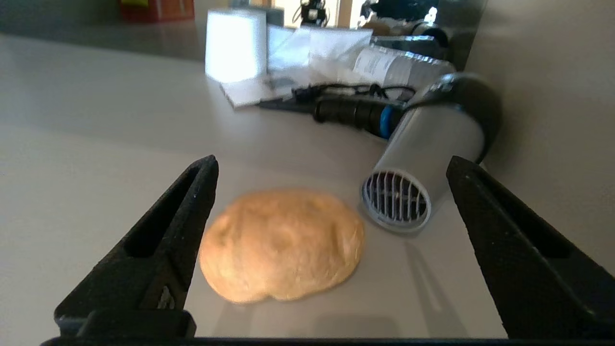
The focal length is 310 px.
### what depth is the point at (431, 206) at
Approximately 8.6 inches

### what depth is the point at (168, 299) at
Approximately 3.2 inches

### what depth is the point at (313, 331) at
Approximately 7.6 inches

### what depth is the point at (546, 205) at
Approximately 9.5 inches

### what depth is the point at (506, 265) at
Approximately 3.6 inches

### what depth is the point at (305, 300) at
Approximately 8.4 inches

### What is the true 3D distance from the point at (313, 331) to the point at (168, 299)?
Approximately 5.3 inches

